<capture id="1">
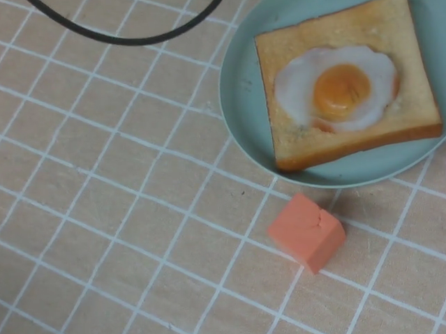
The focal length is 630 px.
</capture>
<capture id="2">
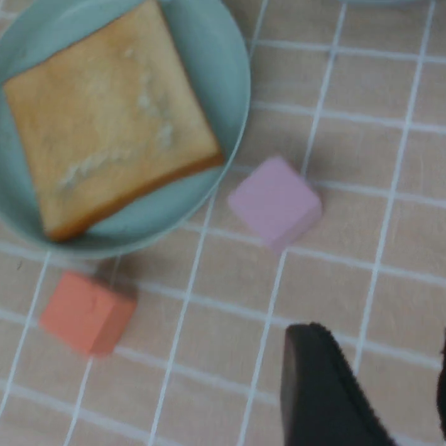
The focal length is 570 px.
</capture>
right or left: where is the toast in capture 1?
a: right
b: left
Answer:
a
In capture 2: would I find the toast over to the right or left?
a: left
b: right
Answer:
a
